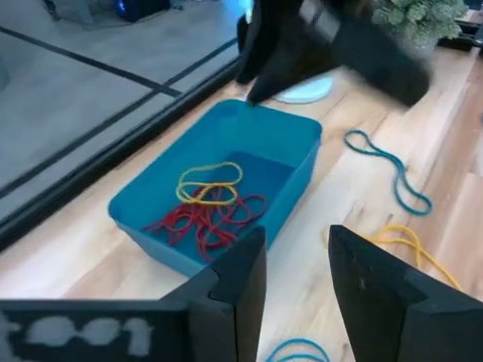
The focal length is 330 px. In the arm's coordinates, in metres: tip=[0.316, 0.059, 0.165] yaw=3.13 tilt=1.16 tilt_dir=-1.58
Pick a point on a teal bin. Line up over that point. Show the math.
Teal bin: at (259, 137)
Spot straight below the gripper: below the picture
Offset right in the picture ≈ -0.026 m
Offset up in the picture ≈ 0.245 m
Picture right, in the arm's axes = (cos(yaw), sin(yaw)) = (cos(3.13), sin(3.13)) = (-1.000, 0.012)
Picture up, in the arm's axes = (-sin(yaw), cos(yaw)) = (-0.012, -1.000)
Move = offset right × picture right + offset up × picture up = -0.026 × (-1.000, 0.012) + 0.245 × (-0.012, -1.000) = (0.023, -0.245) m
Target = tip + move = (0.316, 0.059) + (0.023, -0.245) = (0.339, -0.186) m
Distance to move = √(0.023² + (-0.245)²) = 0.246 m
Already lined up (within 0.02 m)? 0.246 ≥ 0.02, so no
